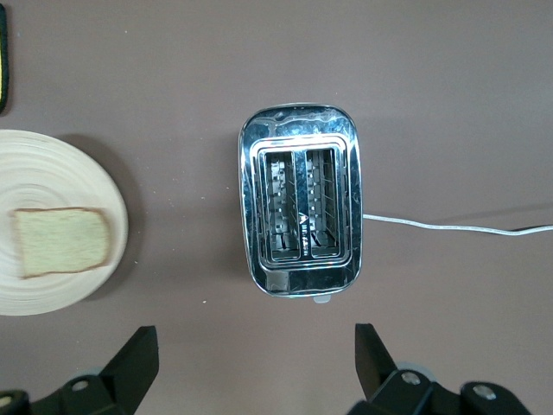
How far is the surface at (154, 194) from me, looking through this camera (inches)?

23.5 in

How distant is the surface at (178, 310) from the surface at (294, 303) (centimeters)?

21.7 cm

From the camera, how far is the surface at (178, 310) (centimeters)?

62.4 cm

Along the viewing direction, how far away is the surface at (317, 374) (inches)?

25.5 in

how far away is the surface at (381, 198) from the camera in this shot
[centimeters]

60.6 cm

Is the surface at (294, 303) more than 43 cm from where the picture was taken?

yes

